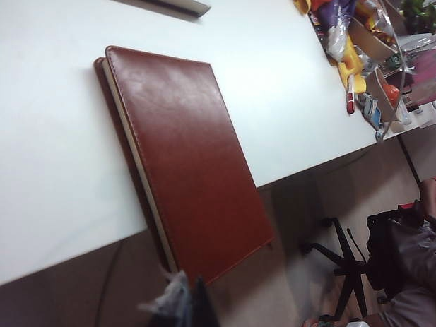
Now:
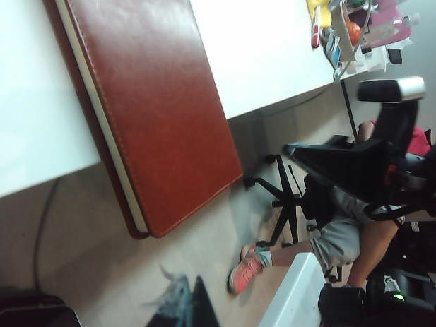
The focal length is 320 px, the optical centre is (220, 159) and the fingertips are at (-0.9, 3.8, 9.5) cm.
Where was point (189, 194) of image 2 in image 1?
[220, 255]
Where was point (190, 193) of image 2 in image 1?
[221, 255]
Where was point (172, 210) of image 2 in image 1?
[205, 270]
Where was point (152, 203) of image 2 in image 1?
[187, 262]
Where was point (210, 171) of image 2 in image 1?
[240, 234]
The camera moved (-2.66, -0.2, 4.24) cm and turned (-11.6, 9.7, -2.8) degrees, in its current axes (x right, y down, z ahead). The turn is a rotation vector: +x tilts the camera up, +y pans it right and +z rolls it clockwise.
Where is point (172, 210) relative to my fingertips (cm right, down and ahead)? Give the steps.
Same point in image 1: (205, 270)
Lens distortion: small
Without the rotation = (205, 270) rotated by (11.6, -9.7, 2.8) degrees = (148, 201)
Disparity in x = 148 - 172 = -24 px
Pixels from centre = 148 - 220 = -72 px
Depth = (focal length · move right - pixels from centre · move ahead) / disparity = (320 · (-2.66) - (-72) · 4.24) / (-24) = (-851.2 - (-305.28)) / (-24) = -545.92 / (-24) = 22.7 cm
Right of the camera = (x - centre x) · depth / focal length = (172 - 220) · 22.7 / 320 = -3.4 cm
Down from the camera = (y - centre y) · depth / focal length = (210 - 159) · 22.7 / 320 = 3.6 cm
Offset = (right, down, depth) - fingertips = (-3.4, 3.6, 22.7) - (-0.9, 3.8, 9.5) = (-2.5, -0.2, 13.2) cm
Between the fingers? no
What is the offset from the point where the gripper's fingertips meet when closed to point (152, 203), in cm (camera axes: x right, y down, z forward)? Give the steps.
Same point in image 1: (187, 262)
Lens distortion: small
Without the rotation = (187, 262) rotated by (11.6, -9.7, 2.8) degrees = (130, 193)
Disparity in x = 130 - 152 = -22 px
Pixels from centre = 130 - 220 = -90 px
Depth = (focal length · move right - pixels from centre · move ahead) / disparity = (320 · (-2.66) - (-90) · 4.24) / (-22) = (-851.2 - (-381.6)) / (-22) = -469.6 / (-22) = 21.3 cm
Right of the camera = (x - centre x) · depth / focal length = (152 - 220) · 21.3 / 320 = -4.5 cm
Down from the camera = (y - centre y) · depth / focal length = (203 - 159) · 21.3 / 320 = 2.9 cm
Offset = (right, down, depth) - fingertips = (-4.5, 2.9, 21.3) - (-0.9, 3.8, 9.5) = (-3.6, -0.9, 11.8) cm
Between the fingers? no
